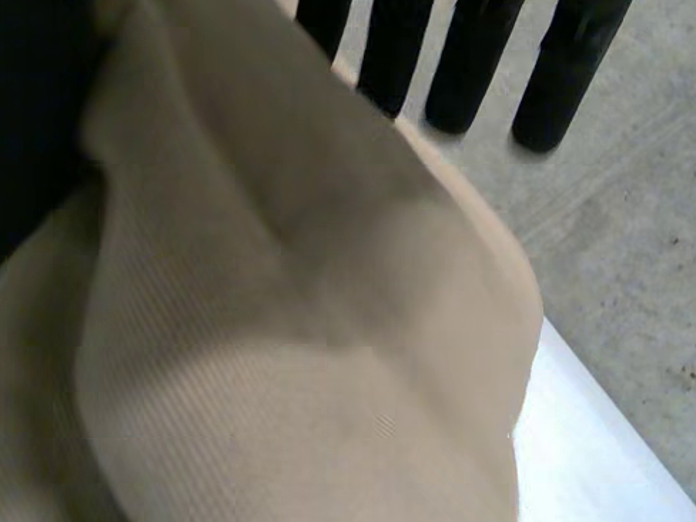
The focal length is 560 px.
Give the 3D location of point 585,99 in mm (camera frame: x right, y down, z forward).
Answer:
(271, -186, 642)

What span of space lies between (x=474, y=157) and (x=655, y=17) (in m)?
0.244

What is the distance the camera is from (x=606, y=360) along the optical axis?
61.5cm

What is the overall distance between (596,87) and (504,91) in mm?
104

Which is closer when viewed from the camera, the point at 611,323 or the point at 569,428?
the point at 569,428

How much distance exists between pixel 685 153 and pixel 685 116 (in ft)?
0.131

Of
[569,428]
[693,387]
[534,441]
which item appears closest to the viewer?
[534,441]

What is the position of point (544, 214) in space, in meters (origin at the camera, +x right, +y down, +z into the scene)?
(0.225, -0.054, 0.655)

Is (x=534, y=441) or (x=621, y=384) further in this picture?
(x=621, y=384)

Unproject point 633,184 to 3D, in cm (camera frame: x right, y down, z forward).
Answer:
(30.8, -8.3, 61.4)

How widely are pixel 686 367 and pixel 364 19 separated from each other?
59.0 cm

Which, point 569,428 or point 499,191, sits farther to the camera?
point 499,191

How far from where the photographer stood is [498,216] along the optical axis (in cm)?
67.8

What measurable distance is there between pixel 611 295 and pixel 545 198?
12.8 centimetres

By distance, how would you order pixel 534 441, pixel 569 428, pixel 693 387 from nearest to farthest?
pixel 534 441 → pixel 569 428 → pixel 693 387

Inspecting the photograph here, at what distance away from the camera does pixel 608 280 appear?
2.032 ft

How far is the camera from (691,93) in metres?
0.594

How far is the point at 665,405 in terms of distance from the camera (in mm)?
587

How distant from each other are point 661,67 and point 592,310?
0.897 feet

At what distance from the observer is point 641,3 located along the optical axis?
2.040ft

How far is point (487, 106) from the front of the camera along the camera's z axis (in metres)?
0.695

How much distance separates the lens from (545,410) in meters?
0.342

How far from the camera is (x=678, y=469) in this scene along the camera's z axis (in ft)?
1.896
